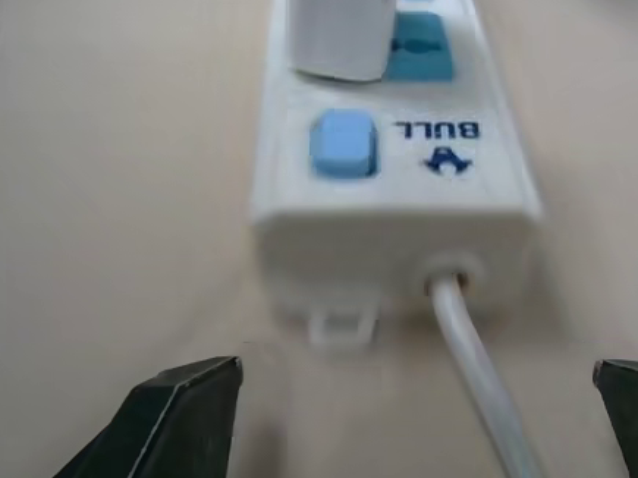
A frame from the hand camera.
will need to grip the switch, how wide is it
Answer in millimeters. Answer: Around 13mm
camera to the switch distance pls
Answer in millimeters. Answer: Around 113mm
